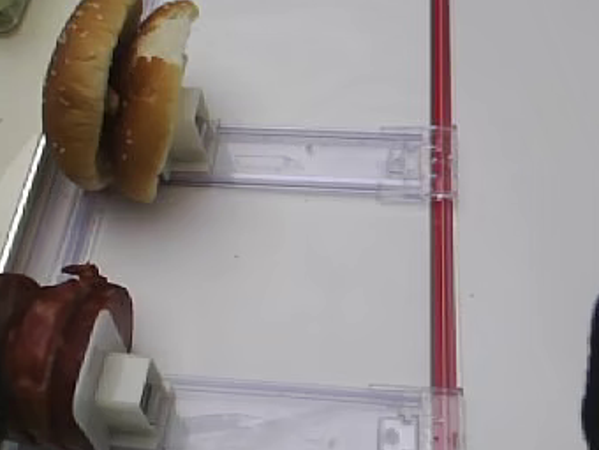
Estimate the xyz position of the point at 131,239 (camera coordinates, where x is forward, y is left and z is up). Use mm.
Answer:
(392, 76, -6)

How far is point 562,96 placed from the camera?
0.416 metres

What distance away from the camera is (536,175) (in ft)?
1.297

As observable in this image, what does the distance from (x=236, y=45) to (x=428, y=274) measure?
0.162 metres

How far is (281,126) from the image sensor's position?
0.418 meters

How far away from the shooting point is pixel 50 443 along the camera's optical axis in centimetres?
31.2

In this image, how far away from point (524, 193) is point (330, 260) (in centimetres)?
9.4

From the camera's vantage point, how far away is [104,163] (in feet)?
1.183

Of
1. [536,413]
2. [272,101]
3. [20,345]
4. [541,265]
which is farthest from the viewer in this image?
[272,101]

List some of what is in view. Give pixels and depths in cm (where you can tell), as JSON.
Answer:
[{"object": "clear plastic holder", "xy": [275, 427]}, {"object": "meat patties", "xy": [53, 348], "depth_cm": 30.3}]

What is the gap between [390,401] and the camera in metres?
0.348

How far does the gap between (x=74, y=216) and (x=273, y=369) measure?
120mm

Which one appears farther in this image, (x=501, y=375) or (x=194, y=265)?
(x=194, y=265)

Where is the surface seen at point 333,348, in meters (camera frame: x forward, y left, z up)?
(0.361, -0.014, -0.050)

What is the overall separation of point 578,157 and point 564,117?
24mm

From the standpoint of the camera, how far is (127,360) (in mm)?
316

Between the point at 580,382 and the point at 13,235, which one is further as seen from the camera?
the point at 13,235

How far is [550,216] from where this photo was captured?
38.5 centimetres
